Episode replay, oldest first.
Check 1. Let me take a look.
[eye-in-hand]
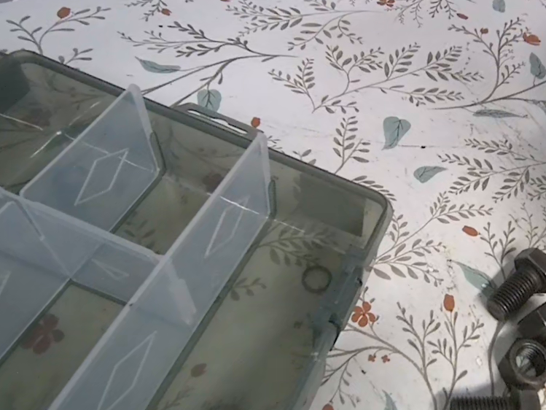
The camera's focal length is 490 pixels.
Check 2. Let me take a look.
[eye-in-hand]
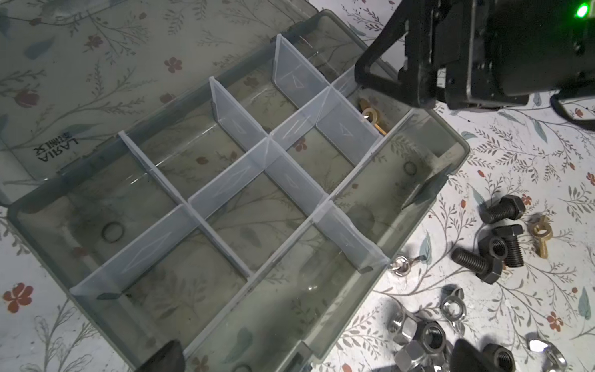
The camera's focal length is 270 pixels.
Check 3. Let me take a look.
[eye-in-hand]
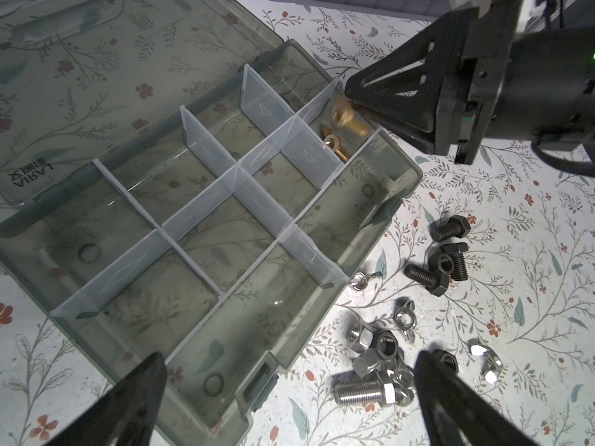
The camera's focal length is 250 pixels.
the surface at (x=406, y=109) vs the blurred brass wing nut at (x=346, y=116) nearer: surface at (x=406, y=109)
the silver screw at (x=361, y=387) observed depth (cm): 22
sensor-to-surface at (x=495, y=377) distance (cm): 27
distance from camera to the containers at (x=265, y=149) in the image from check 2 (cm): 21
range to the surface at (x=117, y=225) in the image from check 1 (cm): 28
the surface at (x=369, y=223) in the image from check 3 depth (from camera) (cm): 27
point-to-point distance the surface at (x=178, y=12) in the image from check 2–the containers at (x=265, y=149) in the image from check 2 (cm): 19
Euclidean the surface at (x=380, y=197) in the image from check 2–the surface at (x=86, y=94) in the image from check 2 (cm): 28
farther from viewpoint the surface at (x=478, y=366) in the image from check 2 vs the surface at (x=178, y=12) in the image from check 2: surface at (x=178, y=12) in the image from check 2
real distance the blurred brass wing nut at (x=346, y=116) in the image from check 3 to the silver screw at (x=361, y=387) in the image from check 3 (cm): 23
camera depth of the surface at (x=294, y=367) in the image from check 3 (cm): 22
